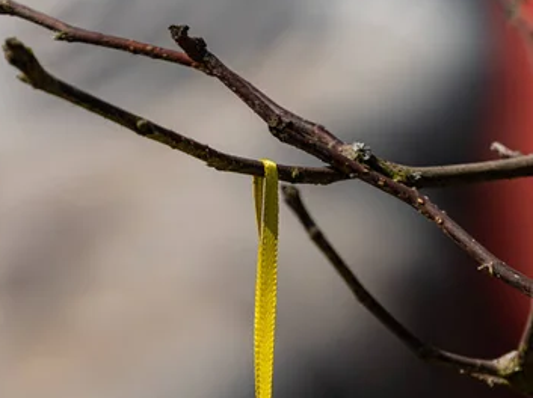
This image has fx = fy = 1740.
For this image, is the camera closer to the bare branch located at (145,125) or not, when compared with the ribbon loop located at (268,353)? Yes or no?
Yes
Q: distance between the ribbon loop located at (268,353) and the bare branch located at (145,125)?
~3.0 in
